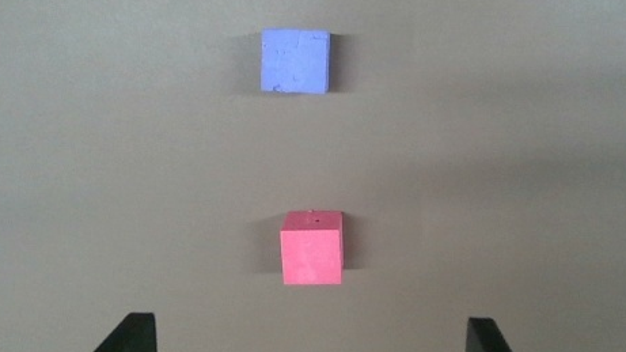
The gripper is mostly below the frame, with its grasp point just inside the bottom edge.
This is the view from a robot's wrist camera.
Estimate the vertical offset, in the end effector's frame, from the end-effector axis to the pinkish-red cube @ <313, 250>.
7.3 cm down.
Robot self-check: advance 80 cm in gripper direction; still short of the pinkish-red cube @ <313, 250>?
No.
